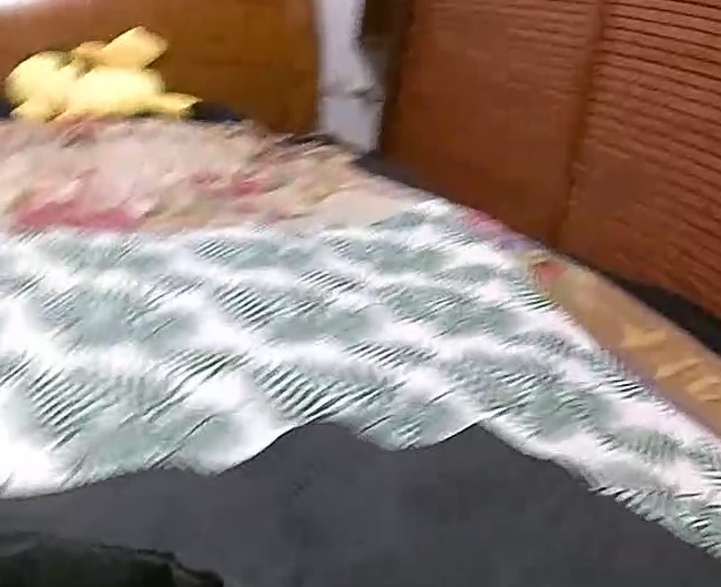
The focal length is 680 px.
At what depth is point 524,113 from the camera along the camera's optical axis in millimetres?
1428

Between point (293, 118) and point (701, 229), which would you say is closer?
point (701, 229)

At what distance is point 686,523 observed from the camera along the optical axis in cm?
52.4

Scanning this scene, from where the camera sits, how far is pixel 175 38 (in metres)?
1.842

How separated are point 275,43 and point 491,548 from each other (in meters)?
1.897

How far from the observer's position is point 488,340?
80.4cm

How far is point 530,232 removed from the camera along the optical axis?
1.411m

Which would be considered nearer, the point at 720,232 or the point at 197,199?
the point at 720,232

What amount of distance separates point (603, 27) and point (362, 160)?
28.51 inches

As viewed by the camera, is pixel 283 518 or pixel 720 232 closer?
pixel 283 518

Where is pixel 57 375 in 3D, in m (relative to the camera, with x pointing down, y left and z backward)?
(0.066, 0.269, -0.562)

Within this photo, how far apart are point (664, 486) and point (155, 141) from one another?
1342mm

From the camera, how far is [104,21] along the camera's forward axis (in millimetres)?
1732

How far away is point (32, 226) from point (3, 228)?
46 millimetres

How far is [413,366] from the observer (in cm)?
70.8

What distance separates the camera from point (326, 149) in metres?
1.850

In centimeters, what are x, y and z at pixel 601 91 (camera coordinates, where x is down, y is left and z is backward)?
(-40.5, -46.7, -122.5)
